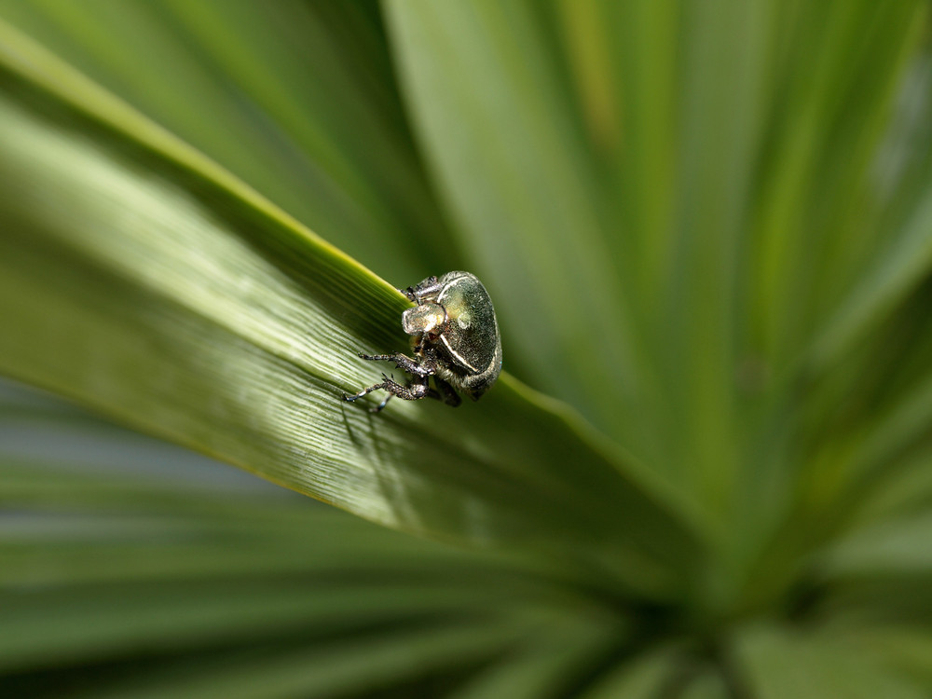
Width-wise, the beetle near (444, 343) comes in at 9 mm.
